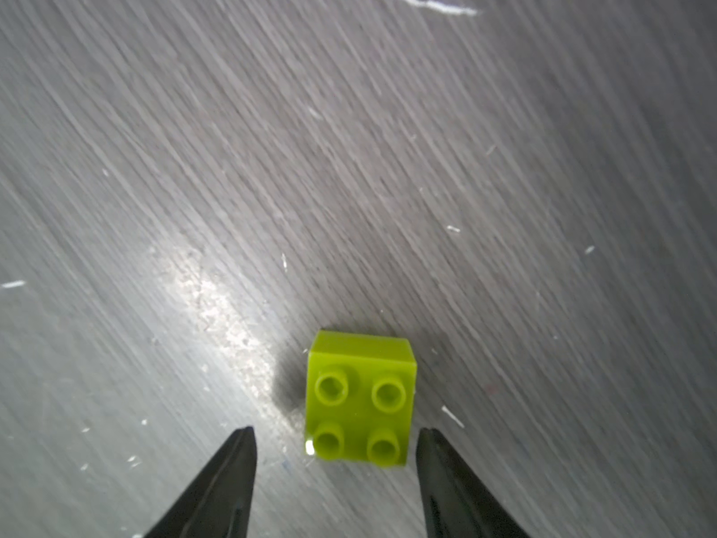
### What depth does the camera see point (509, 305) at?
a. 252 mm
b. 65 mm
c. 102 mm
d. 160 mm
c

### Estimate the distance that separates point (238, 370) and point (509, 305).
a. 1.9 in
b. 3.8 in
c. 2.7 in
b

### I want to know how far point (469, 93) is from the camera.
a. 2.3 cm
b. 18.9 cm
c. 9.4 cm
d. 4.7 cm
c

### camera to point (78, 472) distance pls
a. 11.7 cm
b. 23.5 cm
a

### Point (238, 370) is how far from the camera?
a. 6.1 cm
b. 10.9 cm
b

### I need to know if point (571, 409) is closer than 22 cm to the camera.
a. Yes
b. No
a

